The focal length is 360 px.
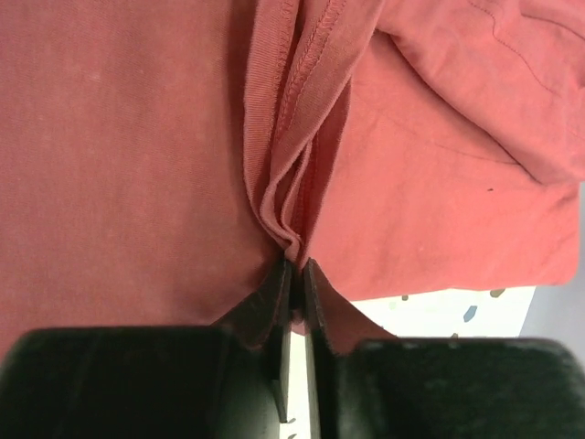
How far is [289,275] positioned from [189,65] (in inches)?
3.40

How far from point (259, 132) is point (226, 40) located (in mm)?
36

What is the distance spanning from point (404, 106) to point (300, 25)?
0.237 feet

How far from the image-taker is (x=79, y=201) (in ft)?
0.417

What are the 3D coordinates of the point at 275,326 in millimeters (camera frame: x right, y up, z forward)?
(-6, -24, 87)

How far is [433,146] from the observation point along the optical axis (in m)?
0.200

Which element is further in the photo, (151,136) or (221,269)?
(221,269)

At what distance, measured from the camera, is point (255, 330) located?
79 millimetres

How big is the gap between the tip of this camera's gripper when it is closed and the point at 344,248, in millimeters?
48

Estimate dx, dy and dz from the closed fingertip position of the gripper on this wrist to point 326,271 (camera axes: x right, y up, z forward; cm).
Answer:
(1.5, -0.6, 3.9)

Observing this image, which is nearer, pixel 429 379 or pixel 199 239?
pixel 429 379

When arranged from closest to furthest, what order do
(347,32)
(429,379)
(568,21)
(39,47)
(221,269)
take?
1. (429,379)
2. (39,47)
3. (347,32)
4. (221,269)
5. (568,21)

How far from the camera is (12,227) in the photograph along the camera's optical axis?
120mm

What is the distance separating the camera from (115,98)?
4.91 inches

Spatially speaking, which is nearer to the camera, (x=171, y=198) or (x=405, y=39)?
(x=171, y=198)

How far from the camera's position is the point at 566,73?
0.229 metres

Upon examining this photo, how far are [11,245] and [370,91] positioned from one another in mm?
159

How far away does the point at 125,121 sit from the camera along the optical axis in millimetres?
128

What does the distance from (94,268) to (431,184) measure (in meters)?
0.176

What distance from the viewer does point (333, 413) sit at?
61 mm

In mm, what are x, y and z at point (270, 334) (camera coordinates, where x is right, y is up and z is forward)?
(-7, -24, 79)

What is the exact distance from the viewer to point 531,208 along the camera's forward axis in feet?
0.844

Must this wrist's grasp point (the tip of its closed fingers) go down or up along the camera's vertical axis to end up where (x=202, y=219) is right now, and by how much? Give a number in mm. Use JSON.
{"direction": "up", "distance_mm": 20}

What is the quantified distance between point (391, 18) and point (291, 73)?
2.23 inches

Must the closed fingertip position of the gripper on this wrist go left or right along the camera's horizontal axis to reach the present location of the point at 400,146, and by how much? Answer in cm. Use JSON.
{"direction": "right", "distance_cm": 5.5}

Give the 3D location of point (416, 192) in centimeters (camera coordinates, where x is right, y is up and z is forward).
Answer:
(6.6, 1.9, 20.4)

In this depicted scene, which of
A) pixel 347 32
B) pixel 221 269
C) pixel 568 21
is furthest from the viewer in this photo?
pixel 568 21
